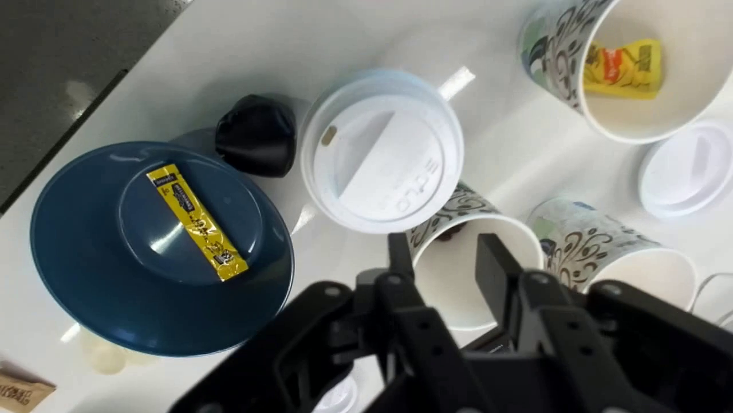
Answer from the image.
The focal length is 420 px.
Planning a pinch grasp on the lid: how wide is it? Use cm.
8.5
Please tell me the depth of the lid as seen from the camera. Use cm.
21.7
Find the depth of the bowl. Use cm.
30.8
